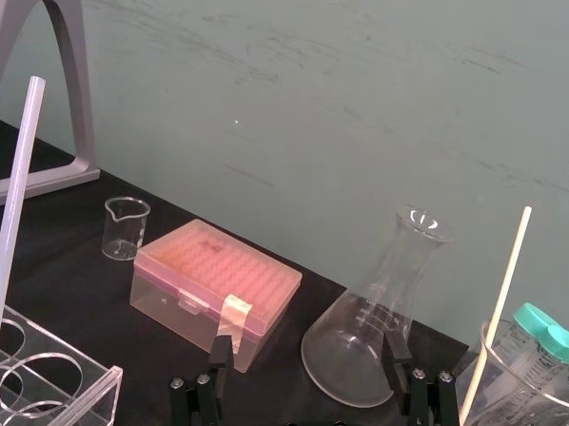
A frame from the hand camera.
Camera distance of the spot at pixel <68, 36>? 352 mm
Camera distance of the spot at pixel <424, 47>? 550 mm
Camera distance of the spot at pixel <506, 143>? 552 mm
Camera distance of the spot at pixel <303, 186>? 687 mm
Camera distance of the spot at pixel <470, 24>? 522 mm
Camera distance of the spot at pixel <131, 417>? 232 mm
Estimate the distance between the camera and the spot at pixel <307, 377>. 300 mm
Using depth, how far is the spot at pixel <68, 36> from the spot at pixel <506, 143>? 575 mm
